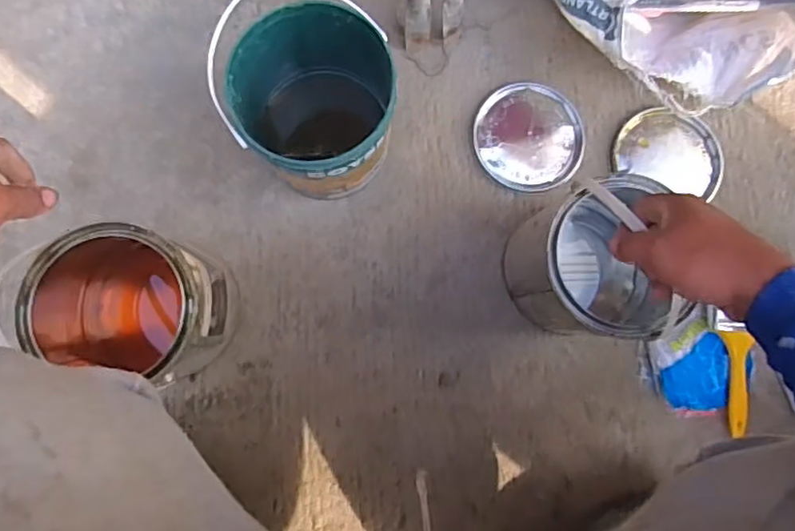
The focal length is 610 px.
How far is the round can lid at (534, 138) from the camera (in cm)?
82.7
